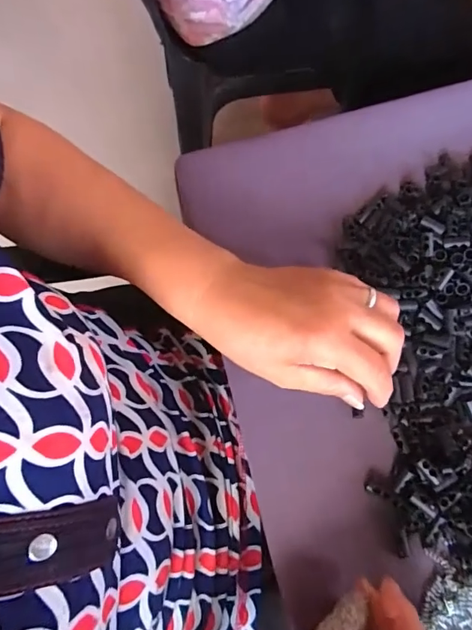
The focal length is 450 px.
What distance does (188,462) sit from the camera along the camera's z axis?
0.34 metres

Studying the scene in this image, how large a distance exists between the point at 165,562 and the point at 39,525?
0.351ft

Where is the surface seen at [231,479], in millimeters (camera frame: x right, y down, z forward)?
(0, 127, 357)

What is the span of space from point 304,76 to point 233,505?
0.65 m

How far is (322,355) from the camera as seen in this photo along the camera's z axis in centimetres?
25.4

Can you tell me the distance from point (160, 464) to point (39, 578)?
0.11 m

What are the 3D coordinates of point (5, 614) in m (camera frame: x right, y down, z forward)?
(-0.087, 0.115, 0.186)

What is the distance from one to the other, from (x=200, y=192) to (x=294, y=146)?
90 millimetres

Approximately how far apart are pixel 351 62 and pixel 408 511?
0.66 metres

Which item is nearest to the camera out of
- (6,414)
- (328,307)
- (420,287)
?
(6,414)

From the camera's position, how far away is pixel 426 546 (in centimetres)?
28.8

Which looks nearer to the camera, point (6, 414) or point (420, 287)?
point (6, 414)

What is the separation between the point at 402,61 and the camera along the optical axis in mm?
680

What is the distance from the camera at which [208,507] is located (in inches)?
12.91

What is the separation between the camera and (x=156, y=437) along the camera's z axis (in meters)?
0.30

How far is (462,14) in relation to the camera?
2.007 ft

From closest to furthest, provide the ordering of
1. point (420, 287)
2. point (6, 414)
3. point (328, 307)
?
1. point (6, 414)
2. point (328, 307)
3. point (420, 287)

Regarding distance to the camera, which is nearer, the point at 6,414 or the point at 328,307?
the point at 6,414

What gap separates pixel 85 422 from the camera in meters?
0.22

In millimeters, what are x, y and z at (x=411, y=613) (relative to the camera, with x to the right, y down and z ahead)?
(94, 155, 235)

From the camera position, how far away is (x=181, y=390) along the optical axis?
36.6 centimetres

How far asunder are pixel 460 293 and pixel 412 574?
0.627 ft
